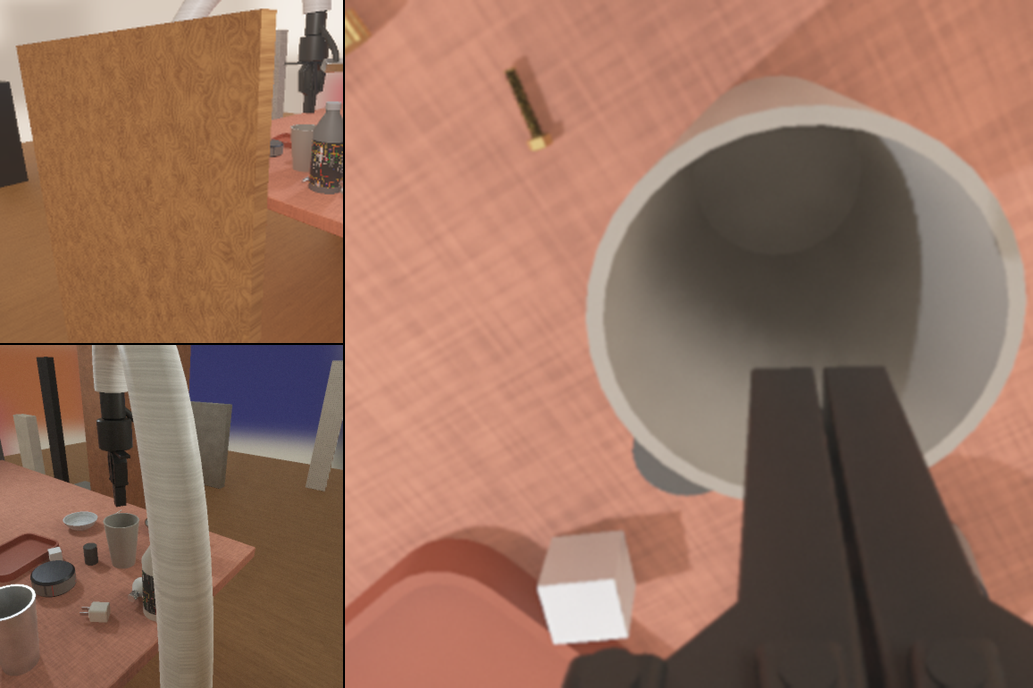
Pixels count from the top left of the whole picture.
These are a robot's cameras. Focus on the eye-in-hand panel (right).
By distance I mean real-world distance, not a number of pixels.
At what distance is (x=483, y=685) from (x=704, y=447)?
22.1 cm

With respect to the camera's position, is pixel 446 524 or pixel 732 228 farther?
pixel 446 524

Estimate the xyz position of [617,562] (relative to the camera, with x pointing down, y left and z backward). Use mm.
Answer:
(75, 24, -290)

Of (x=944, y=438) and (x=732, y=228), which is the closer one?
(x=944, y=438)

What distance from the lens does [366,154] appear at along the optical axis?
25.0 cm

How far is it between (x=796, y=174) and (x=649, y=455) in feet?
0.298

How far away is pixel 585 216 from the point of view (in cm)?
25.5

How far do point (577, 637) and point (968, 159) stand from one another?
203 millimetres

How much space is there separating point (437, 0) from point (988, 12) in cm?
14.8

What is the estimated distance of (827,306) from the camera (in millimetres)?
220

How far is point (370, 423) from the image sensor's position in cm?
29.0

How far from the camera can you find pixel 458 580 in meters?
0.296

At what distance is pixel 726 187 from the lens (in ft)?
0.802

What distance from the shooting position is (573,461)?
0.294 m

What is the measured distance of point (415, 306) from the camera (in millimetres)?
270

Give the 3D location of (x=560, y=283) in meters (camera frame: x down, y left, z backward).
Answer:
(-0.019, 0.040, -0.265)
